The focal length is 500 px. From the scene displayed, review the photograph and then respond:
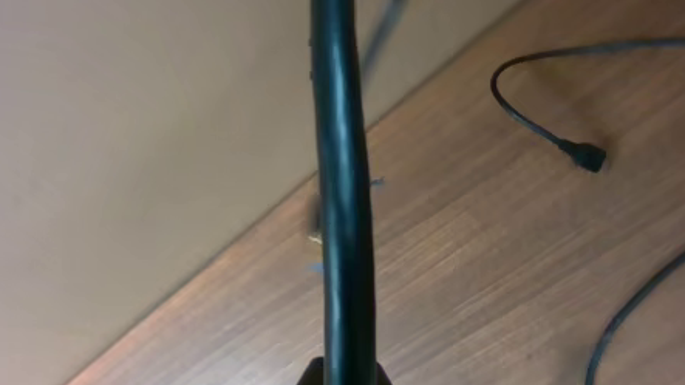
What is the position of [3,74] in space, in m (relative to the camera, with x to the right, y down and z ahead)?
(-0.234, -0.081, 0.348)

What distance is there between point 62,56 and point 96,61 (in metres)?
0.02

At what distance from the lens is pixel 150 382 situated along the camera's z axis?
601 mm

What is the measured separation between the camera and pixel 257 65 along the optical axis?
1.435 feet

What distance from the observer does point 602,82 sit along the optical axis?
1.507ft

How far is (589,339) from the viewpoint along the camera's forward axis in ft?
1.31

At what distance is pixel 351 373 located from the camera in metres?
0.06

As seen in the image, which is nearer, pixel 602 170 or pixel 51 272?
pixel 602 170

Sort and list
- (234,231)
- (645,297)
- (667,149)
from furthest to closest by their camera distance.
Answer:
(234,231) > (667,149) > (645,297)

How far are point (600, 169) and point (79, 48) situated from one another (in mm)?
427

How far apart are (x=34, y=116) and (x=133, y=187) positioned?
116 mm

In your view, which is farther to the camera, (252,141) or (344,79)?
(252,141)

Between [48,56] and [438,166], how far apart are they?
1.145ft

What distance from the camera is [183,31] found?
384mm

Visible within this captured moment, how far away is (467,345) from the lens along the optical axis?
0.44 metres

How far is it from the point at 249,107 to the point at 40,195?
19.6 centimetres

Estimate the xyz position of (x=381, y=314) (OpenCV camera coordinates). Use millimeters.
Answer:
(38, 120, 489)

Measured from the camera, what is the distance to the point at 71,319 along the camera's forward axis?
584mm

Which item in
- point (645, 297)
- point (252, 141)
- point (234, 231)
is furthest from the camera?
point (234, 231)

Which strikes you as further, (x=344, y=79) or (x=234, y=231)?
(x=234, y=231)

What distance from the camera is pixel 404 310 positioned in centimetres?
48.0

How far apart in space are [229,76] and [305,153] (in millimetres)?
145

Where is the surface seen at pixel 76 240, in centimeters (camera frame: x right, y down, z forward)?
(-26.1, 4.7, 49.4)
